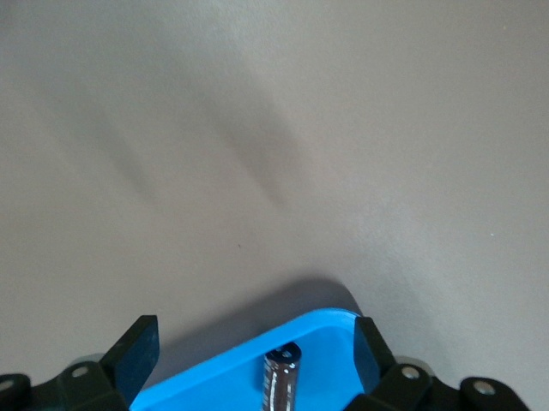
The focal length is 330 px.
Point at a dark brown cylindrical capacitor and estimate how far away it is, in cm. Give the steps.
Pixel: (283, 360)
Edge pixels: (264, 375), (297, 378)
Apparent size = √((297 - 264)² + (378 - 375)²) = 33 px
Physical size ≈ 2.6 cm
Distance = focal length · physical size / apparent size = 330 · 2.6 / 33 = 26.0 cm
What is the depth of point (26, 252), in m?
0.269
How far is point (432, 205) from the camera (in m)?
0.251
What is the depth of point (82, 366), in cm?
10.6
